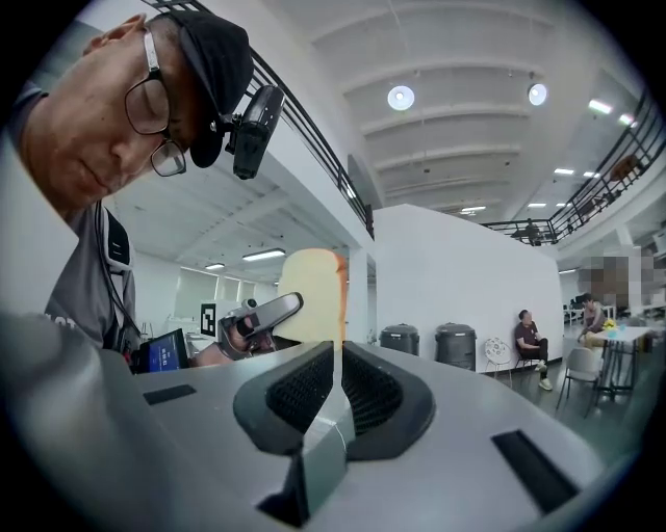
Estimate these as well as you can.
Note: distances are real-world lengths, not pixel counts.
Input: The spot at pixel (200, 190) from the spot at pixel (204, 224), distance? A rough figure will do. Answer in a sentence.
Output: As the crow flies, the spot at pixel (200, 190) to the spot at pixel (204, 224) is 1.0 m.
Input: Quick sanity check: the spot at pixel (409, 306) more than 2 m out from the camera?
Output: Yes.
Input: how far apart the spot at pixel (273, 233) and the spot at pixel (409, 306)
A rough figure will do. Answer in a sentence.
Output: In the real scene, the spot at pixel (273, 233) and the spot at pixel (409, 306) are separated by 2.8 m, point to point.
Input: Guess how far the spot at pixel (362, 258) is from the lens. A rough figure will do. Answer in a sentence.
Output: The depth of the spot at pixel (362, 258) is 2.6 m.
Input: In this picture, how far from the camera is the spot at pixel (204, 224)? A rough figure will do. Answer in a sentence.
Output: The spot at pixel (204, 224) lies at roughly 2.1 m from the camera.
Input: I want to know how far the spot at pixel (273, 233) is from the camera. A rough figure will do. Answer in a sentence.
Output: The scene depth at the spot at pixel (273, 233) is 2.6 m.
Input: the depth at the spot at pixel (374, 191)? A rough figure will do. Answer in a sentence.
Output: The distance between the lens and the spot at pixel (374, 191) is 4.6 m.
